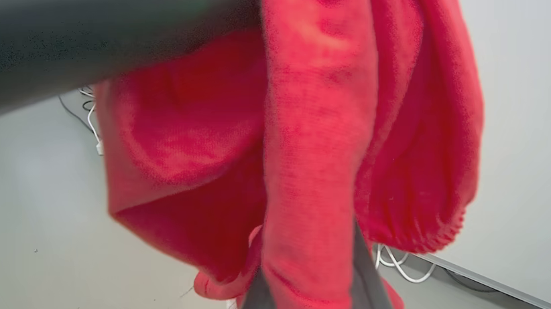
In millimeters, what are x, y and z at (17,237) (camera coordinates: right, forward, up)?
(-612, 833, -198)

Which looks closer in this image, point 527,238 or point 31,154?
point 527,238

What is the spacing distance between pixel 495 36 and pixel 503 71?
0.178 ft

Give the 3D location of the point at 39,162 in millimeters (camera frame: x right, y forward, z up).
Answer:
(-740, 1119, -26)

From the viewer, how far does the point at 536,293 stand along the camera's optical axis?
1.794 ft

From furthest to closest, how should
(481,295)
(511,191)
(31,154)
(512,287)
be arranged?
1. (31,154)
2. (481,295)
3. (512,287)
4. (511,191)

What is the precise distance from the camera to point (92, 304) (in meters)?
0.664

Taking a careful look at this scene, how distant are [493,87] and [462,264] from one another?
368 mm

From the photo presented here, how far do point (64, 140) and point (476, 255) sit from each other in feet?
4.367

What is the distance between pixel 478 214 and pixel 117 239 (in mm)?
799

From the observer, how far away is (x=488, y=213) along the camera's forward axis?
549 mm

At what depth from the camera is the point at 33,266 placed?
0.752 metres

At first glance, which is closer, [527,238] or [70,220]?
[527,238]

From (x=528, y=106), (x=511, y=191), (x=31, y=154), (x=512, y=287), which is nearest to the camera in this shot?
(x=528, y=106)

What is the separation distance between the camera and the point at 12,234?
841 millimetres

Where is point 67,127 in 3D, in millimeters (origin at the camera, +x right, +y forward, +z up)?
(-780, 1337, 101)

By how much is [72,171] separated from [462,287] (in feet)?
3.735

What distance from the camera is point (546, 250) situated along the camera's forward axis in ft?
1.669

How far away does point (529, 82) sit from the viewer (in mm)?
442

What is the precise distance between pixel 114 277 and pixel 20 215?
14.76 inches

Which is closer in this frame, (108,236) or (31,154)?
(108,236)

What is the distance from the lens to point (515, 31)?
1.414ft

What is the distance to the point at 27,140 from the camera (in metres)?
1.243
